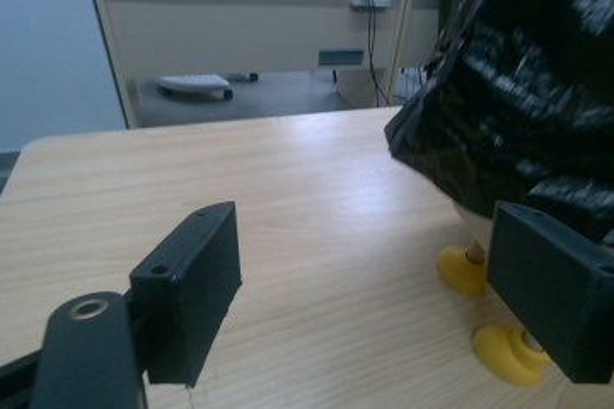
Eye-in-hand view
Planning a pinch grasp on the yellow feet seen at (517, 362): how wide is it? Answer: The yellow feet seen at (517, 362): about 29 mm.
